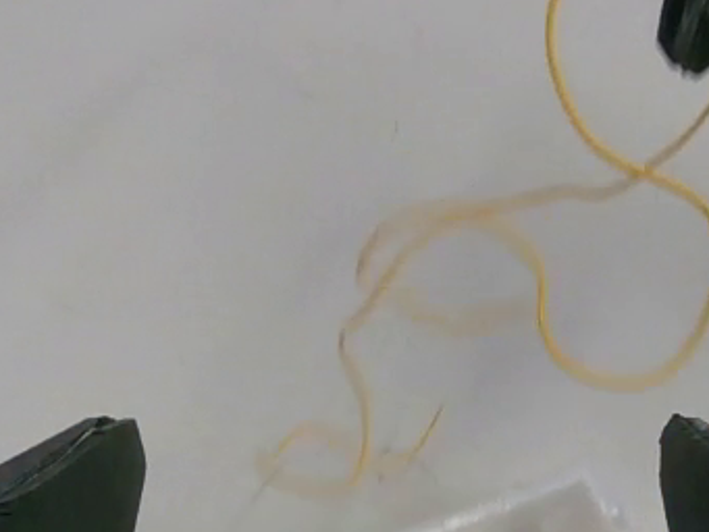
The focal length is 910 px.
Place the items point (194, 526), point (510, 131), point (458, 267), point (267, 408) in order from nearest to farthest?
point (194, 526), point (267, 408), point (458, 267), point (510, 131)

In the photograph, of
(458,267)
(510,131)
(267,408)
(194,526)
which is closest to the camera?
(194,526)

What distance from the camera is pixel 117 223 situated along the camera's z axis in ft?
1.875

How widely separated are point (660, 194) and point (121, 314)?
36.5cm

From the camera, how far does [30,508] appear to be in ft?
0.345

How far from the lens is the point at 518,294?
1.836 feet

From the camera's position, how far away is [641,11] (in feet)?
2.301

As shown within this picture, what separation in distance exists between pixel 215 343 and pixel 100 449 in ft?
1.326

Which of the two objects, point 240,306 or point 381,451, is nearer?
point 381,451

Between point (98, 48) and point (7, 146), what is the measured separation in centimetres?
10.1

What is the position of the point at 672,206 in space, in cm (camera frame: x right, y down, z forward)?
(21.9, -4.0, 60.2)

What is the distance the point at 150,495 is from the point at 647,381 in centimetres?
29.9

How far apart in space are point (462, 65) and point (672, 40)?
0.424 metres

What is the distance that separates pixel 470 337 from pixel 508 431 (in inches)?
2.49

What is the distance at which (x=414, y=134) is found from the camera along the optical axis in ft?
2.040

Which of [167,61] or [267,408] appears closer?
[267,408]

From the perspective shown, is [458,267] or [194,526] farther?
[458,267]

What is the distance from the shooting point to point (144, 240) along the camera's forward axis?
0.566 m

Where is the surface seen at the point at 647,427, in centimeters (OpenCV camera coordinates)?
(17.5, 9.7, 51.6)

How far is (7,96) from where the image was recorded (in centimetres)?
62.3

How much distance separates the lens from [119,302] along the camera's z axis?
54.2cm

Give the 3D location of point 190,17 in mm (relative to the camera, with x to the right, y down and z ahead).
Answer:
(-118, -179, 668)

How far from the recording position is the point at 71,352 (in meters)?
0.524
